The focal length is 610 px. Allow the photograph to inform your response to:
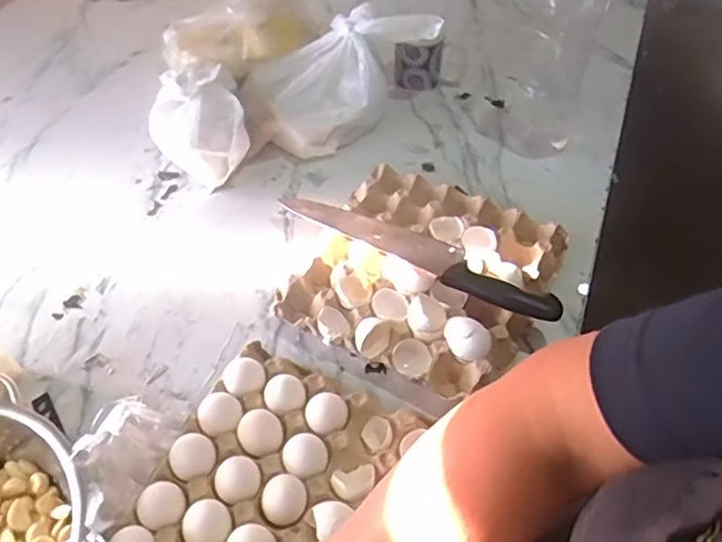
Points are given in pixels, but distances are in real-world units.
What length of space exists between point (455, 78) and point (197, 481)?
0.738m

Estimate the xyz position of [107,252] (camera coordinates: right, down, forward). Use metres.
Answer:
(-0.344, -0.025, 0.815)

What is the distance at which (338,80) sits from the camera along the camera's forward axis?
2.908 feet

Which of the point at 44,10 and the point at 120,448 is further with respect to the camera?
the point at 44,10

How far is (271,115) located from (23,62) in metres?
0.544

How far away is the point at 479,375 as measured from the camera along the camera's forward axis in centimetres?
63.6

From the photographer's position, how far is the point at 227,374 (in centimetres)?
61.5

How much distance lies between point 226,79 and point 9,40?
1.697 feet

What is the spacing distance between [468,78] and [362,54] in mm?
219

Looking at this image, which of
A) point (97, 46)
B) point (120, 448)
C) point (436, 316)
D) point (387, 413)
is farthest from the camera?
point (97, 46)

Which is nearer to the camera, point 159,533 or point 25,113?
point 159,533

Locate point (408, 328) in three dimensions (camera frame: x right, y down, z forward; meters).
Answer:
(0.052, 0.062, 0.667)

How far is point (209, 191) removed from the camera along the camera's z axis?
854 millimetres

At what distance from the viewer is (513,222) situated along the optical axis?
0.791 m

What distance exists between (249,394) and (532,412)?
361 mm

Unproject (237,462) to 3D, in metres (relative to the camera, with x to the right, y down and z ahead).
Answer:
(-0.112, 0.173, 0.553)

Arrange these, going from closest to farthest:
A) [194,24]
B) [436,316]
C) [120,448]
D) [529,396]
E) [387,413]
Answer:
[529,396]
[120,448]
[387,413]
[436,316]
[194,24]

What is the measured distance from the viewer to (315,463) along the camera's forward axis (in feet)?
1.837

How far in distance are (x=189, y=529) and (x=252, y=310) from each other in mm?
262

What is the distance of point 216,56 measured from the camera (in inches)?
36.31

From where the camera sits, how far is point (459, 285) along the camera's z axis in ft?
2.259

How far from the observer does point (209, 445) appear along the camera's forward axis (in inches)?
22.31

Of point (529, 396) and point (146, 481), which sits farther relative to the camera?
point (146, 481)
